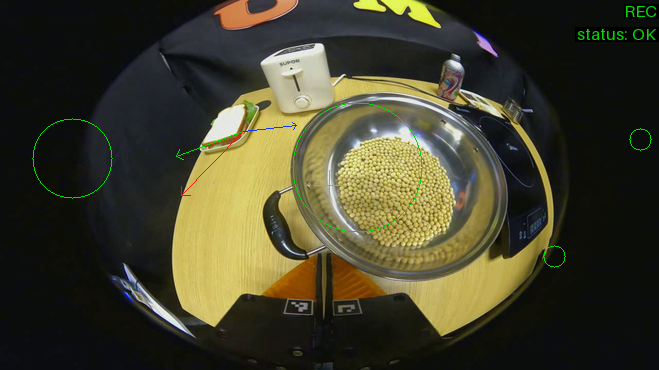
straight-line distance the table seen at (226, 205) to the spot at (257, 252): 10.5 centimeters
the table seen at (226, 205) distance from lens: 23.5 centimeters
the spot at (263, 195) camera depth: 23.6 centimeters
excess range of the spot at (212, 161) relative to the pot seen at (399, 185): 8.8 centimeters
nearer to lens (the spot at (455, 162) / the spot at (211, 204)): the spot at (455, 162)
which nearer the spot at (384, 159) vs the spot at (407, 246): the spot at (407, 246)
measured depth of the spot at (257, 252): 19.5 centimeters
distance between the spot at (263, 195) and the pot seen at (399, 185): 19.5 centimeters
